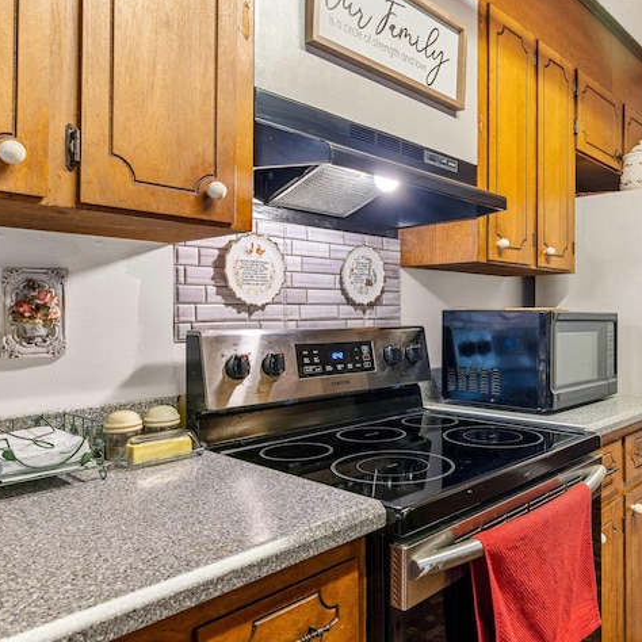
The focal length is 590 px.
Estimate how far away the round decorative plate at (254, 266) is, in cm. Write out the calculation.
Edges: (255, 233), (255, 307)
True size ~ 19.8 cm
Size in pixels = 307 - 233 = 74 px
Depth = focal length * true size / size in pixels = 590 * 19.8 / 74 = 157.9 cm
